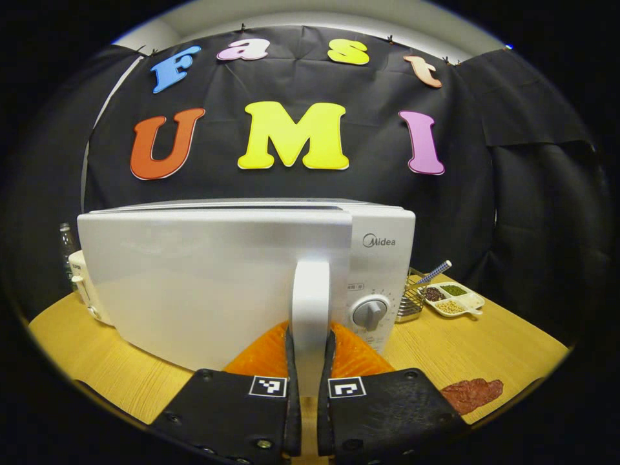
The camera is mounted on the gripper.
Which is farther away in this picture, the spot at (x=372, y=212) or the spot at (x=252, y=257)? Use a full sentence. Answer: Of the spot at (x=372, y=212) and the spot at (x=252, y=257), the more remote from the camera is the spot at (x=372, y=212).
In terms of depth, which comes first from the camera: the spot at (x=327, y=186) or the spot at (x=358, y=256)? Use a full sentence. Answer: Out of the spot at (x=327, y=186) and the spot at (x=358, y=256), closest to the camera is the spot at (x=358, y=256).
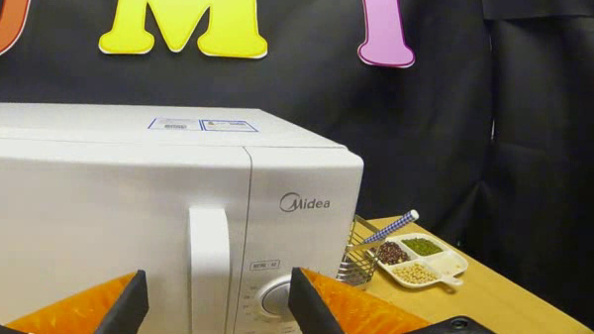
Which is farther away in this picture, the spot at (x=353, y=98) or the spot at (x=1, y=180)? Use a full sentence. Answer: Of the spot at (x=353, y=98) and the spot at (x=1, y=180), the more remote from the camera is the spot at (x=353, y=98).
In terms of depth, which comes first from the camera: the spot at (x=354, y=133) or the spot at (x=395, y=293)? Use a full sentence. Answer: Out of the spot at (x=354, y=133) and the spot at (x=395, y=293), closest to the camera is the spot at (x=395, y=293).
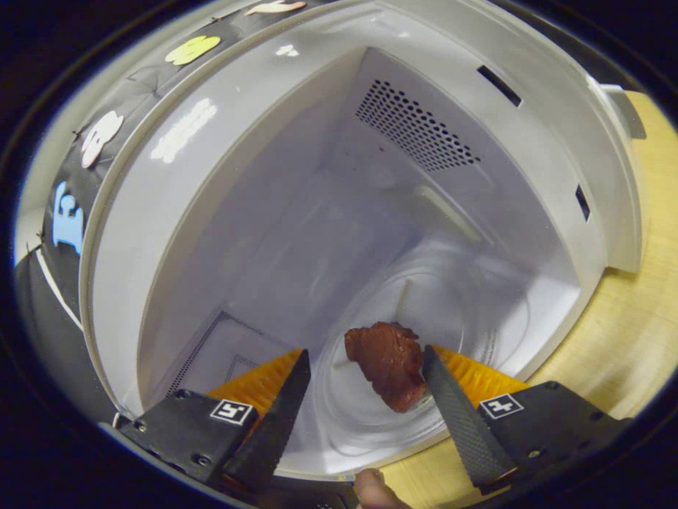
Which is farther away in this picture, the spot at (x=341, y=386) or the spot at (x=229, y=387)? Use a full sentence. Answer: Of the spot at (x=341, y=386) and the spot at (x=229, y=387), the more remote from the camera is the spot at (x=341, y=386).
In terms of depth, which comes first from the camera: the spot at (x=277, y=427) or the spot at (x=344, y=388)? Use a full sentence. Answer: Out of the spot at (x=277, y=427) and the spot at (x=344, y=388), closest to the camera is the spot at (x=277, y=427).
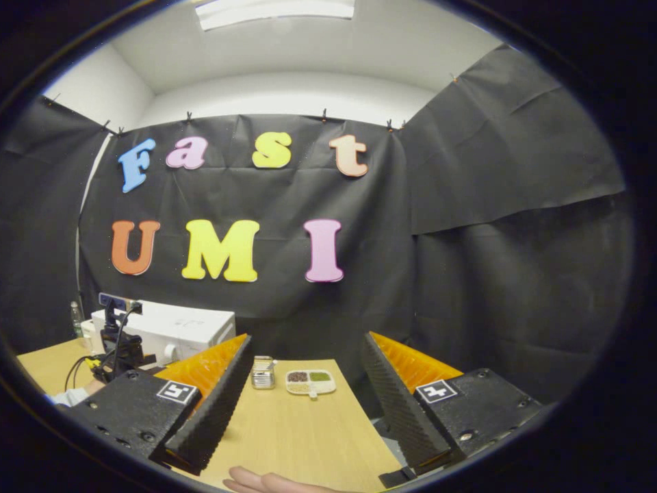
Which is farther away in this picture, the spot at (x=165, y=325) or the spot at (x=441, y=219)? Use a full sentence. Answer: Of the spot at (x=165, y=325) and the spot at (x=441, y=219), the more remote from the camera is the spot at (x=441, y=219).
In terms of depth, which comes first from the camera: the spot at (x=346, y=385) or the spot at (x=228, y=250)? Use a full sentence. Answer: Out of the spot at (x=346, y=385) and the spot at (x=228, y=250), closest to the camera is the spot at (x=346, y=385).
